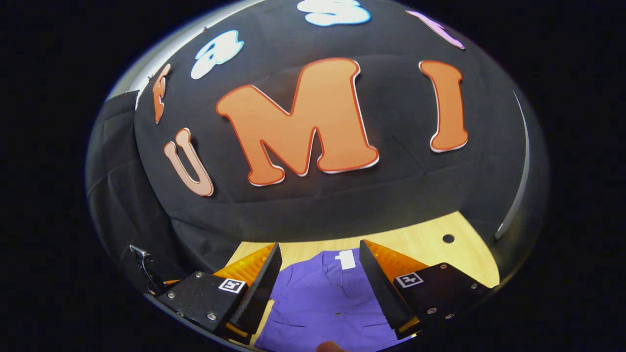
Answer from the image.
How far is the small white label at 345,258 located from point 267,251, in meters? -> 0.477 meters.
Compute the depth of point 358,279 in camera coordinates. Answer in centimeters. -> 38.9 centimeters.
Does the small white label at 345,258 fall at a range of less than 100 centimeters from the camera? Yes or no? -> Yes.
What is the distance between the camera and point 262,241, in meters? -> 0.656 meters.
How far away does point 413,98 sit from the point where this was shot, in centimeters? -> 25.6 centimeters.
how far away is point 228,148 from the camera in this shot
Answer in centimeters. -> 37.5 centimeters.
